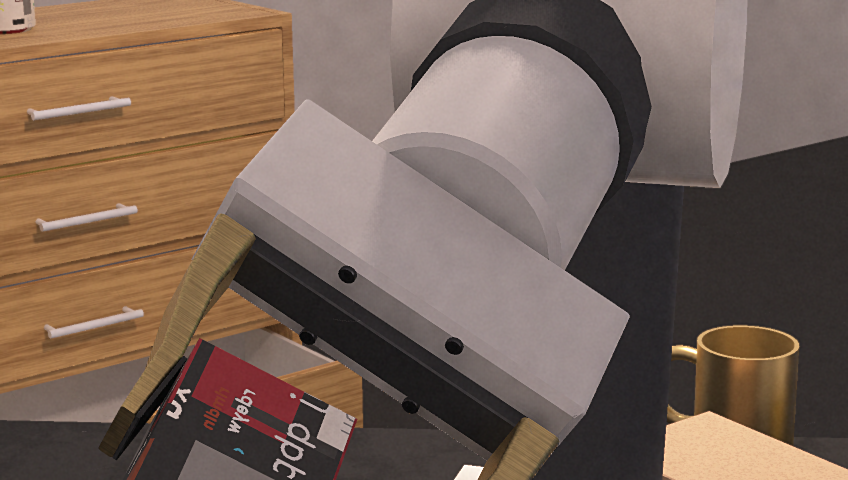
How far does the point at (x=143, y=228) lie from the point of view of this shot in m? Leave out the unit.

2.33

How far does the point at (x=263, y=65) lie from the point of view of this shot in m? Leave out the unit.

2.39

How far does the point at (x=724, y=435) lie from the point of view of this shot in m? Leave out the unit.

1.05

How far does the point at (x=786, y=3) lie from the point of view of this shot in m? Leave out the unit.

4.68

